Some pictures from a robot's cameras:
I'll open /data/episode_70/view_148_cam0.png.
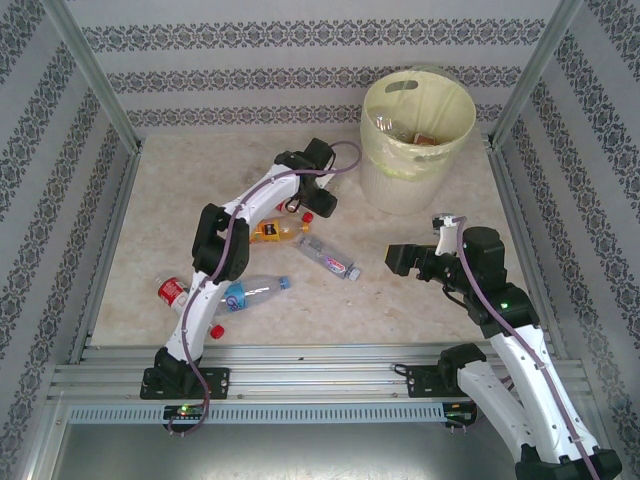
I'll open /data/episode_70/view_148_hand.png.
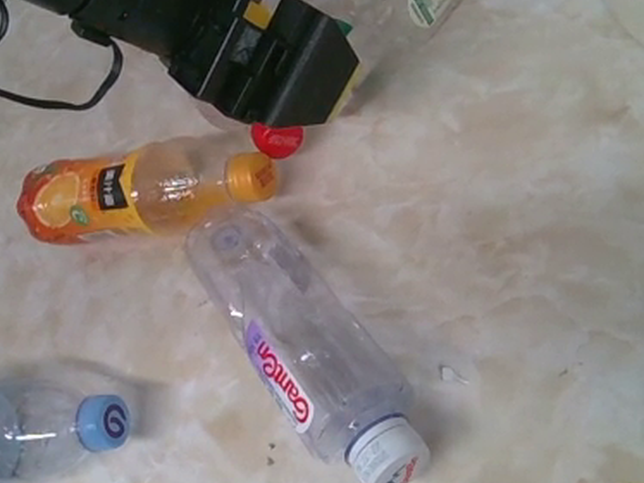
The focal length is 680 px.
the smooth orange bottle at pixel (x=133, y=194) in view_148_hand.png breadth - 5.5 cm.
